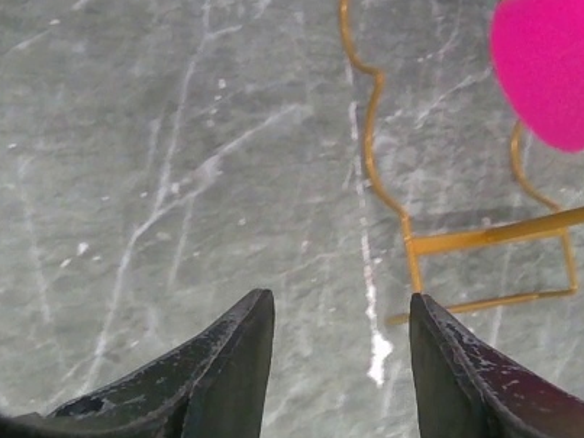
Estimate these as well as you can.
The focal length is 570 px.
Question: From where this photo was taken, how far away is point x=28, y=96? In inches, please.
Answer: About 14.0 in.

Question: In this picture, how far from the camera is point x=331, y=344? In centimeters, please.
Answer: About 39.3 cm.

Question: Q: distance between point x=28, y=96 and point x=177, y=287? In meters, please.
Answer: About 0.145 m.

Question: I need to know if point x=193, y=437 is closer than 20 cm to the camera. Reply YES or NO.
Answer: YES.

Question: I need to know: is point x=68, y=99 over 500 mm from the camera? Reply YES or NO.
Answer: NO.

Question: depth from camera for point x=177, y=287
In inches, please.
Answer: About 14.4 in.

